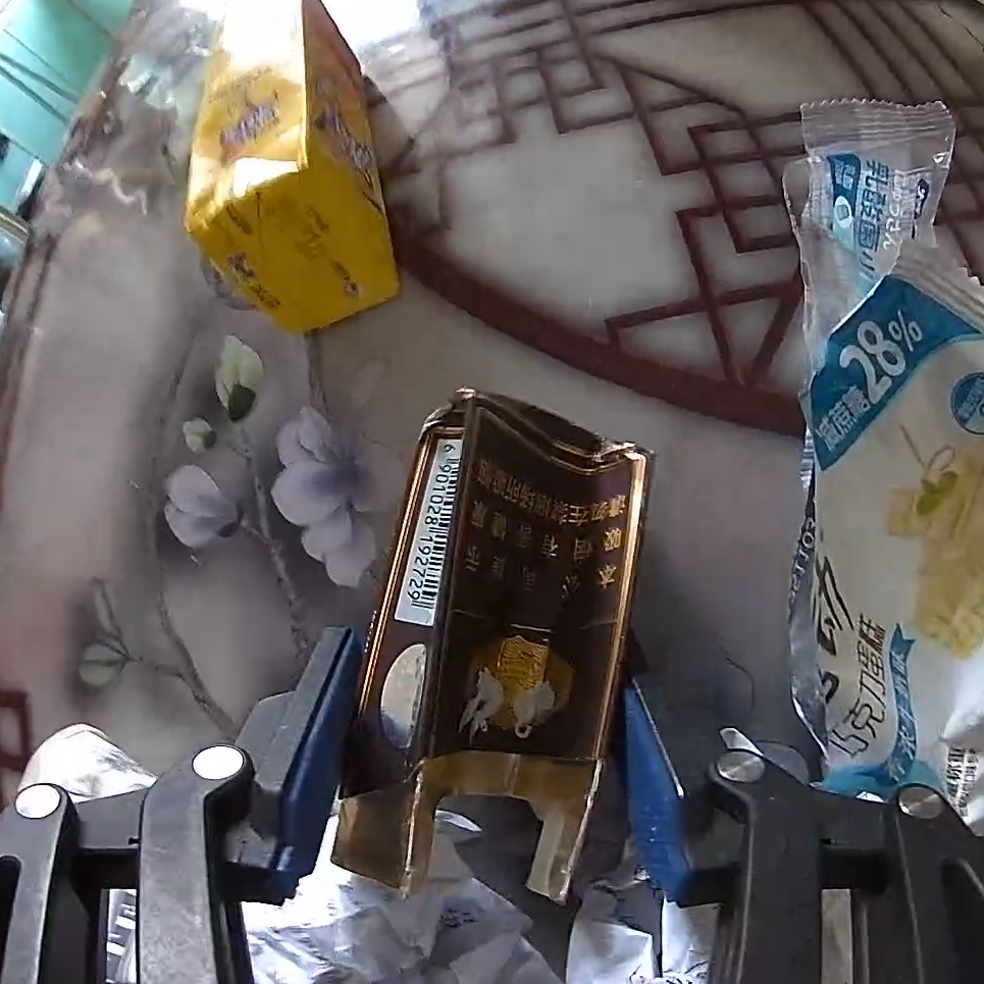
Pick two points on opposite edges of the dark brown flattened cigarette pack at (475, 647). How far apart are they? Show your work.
Actual size ≈ 4.2 cm
Opposite edges: (371, 626), (621, 678)
Size in the image = √((621 − 371)² + (678 − 626)²) = 255 px
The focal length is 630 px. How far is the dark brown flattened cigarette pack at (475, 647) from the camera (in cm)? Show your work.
Depth = focal length × actual size ÷ size in the image = 630 × 4.2 ÷ 255 = 10.4 cm
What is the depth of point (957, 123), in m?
0.129
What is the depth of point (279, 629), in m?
0.166
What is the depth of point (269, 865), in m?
0.065
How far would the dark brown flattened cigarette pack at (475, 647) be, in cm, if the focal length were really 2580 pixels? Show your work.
Depth = focal length × actual size ÷ size in the image = 2580 × 4.2 ÷ 255 = 42.5 cm
